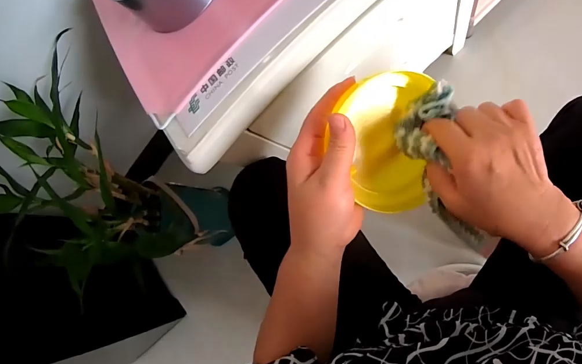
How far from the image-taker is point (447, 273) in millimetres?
510

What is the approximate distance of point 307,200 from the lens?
0.826 feet

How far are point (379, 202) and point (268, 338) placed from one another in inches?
6.72

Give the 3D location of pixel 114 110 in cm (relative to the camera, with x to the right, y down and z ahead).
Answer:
(-43.5, -15.3, 77.3)

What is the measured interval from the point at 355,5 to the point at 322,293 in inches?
9.97

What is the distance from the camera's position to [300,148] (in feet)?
0.854

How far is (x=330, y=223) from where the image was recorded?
0.254m

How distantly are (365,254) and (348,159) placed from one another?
0.749 feet

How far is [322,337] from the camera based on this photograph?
314 mm

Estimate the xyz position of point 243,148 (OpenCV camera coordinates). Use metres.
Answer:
(-0.056, -0.037, 0.409)

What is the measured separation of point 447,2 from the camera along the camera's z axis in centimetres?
44.0

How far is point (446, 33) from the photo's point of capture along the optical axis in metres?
0.558

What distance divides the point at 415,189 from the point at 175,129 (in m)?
0.218

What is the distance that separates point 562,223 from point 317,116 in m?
0.195

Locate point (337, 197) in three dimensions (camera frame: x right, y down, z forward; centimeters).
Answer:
(3.3, 1.1, 24.9)

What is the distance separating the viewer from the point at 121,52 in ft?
1.105

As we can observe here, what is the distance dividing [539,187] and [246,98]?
0.777 feet

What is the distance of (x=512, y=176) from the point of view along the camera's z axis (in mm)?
208
